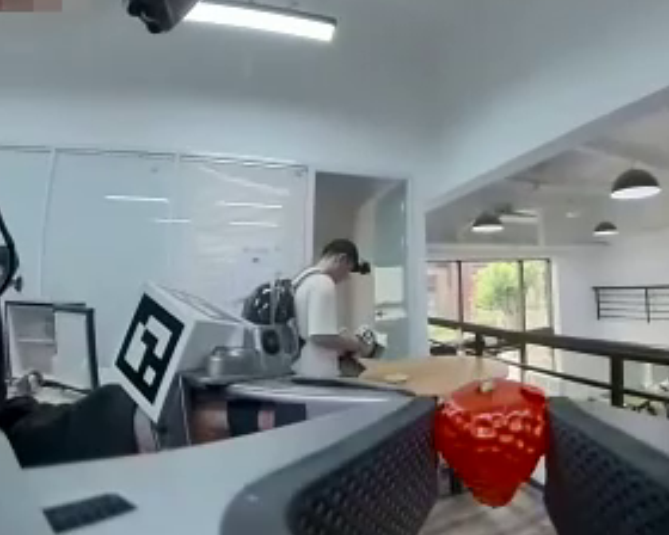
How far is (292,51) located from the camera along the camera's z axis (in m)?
2.657

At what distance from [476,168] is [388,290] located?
1.428m

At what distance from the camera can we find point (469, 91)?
2.184 meters

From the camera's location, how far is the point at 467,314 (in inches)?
227.07

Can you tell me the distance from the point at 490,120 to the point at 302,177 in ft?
4.547

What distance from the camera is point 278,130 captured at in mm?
2662

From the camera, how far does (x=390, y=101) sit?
2.758 m

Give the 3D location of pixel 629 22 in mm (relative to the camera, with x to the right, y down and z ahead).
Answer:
(1057, -990, 889)

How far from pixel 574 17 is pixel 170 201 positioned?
2.655 meters

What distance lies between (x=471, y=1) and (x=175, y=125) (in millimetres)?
2222

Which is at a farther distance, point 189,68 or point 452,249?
point 452,249

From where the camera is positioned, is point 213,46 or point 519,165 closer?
point 519,165

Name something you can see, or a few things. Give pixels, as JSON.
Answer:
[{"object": "strawberry", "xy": [488, 438]}]

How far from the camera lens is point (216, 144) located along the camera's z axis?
8.573ft

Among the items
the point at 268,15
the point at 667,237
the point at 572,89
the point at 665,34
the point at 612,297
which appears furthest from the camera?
the point at 612,297

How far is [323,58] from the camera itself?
2.684 m

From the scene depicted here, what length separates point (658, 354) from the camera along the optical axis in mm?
1001

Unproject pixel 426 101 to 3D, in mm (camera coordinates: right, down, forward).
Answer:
(686, -1389, 2788)
